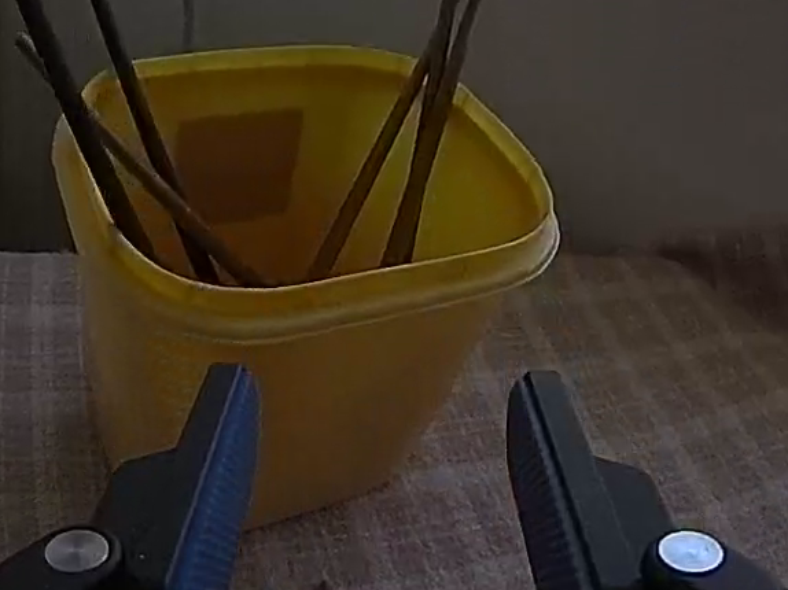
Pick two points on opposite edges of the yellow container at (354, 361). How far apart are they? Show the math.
True size ≈ 16.3 cm
Edge pixels: (281, 48), (352, 494)
Size in the image = √((352 − 281)² + (494 − 48)²) = 452 px
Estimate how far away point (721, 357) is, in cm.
42.7
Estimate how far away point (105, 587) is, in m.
0.072
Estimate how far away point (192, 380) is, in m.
0.215
